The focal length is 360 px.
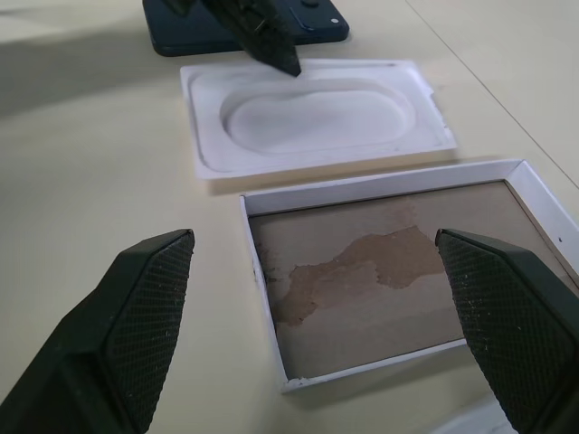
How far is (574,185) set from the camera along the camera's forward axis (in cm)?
23.2

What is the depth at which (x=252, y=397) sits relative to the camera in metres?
0.145

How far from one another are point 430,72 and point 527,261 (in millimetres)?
259

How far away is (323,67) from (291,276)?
0.557 feet

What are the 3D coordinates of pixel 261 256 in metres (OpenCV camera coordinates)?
(-0.012, 0.020, 0.185)

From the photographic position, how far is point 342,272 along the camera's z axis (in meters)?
0.185

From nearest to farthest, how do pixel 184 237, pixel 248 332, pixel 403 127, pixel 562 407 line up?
pixel 562 407
pixel 184 237
pixel 248 332
pixel 403 127

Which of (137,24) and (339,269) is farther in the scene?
(137,24)

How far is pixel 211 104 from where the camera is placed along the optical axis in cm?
23.5

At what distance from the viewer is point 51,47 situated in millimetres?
260

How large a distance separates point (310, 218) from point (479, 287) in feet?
0.414

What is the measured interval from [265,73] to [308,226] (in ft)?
0.403

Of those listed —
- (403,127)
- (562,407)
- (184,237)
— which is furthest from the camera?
(403,127)

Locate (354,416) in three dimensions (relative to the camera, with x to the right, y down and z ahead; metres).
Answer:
(0.029, 0.083, 0.146)

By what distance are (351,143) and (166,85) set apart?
0.136 metres

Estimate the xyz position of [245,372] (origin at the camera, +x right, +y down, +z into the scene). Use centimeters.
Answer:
(-1.7, 6.6, 15.0)

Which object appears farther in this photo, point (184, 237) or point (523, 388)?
point (184, 237)

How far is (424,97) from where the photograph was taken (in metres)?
0.268

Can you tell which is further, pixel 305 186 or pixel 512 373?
pixel 305 186

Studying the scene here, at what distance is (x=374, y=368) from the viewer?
0.158 m

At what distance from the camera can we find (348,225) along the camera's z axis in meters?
0.203

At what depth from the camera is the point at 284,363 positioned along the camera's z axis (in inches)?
6.04
